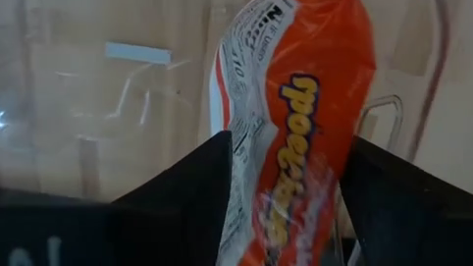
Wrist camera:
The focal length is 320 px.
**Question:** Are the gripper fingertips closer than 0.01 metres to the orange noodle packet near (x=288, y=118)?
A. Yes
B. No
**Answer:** B

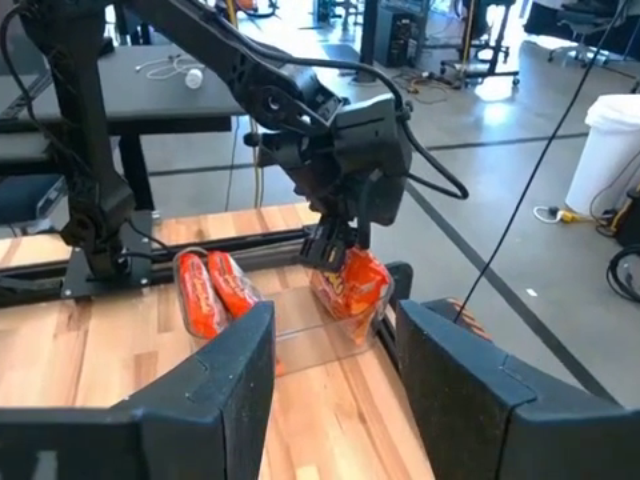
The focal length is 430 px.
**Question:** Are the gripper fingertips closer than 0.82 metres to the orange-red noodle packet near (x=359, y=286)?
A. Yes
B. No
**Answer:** A

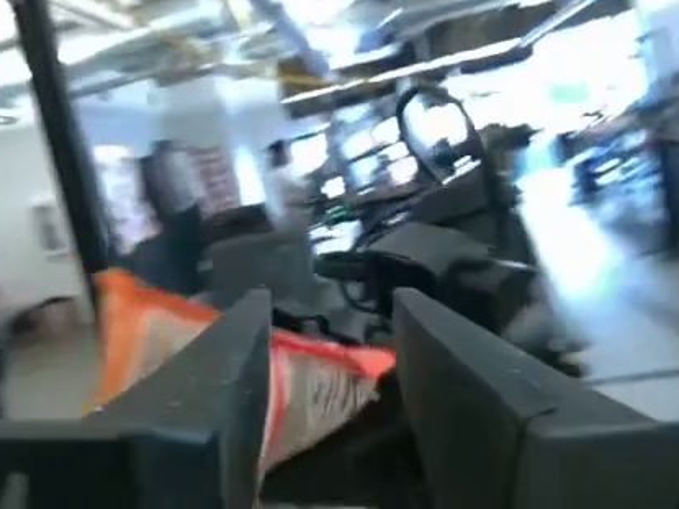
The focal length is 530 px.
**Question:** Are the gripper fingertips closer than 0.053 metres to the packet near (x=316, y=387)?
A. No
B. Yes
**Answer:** A

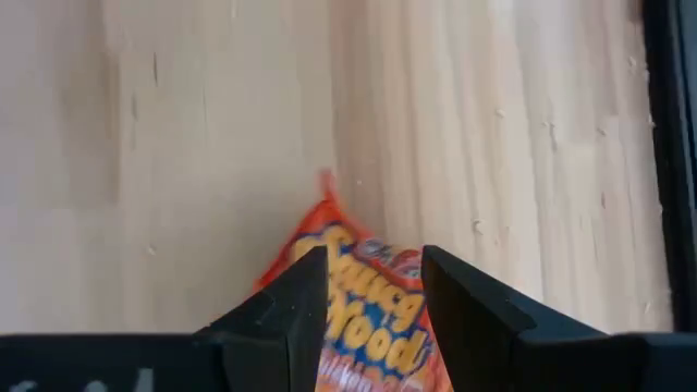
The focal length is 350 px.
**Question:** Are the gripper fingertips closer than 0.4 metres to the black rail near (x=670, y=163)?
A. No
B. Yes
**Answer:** B

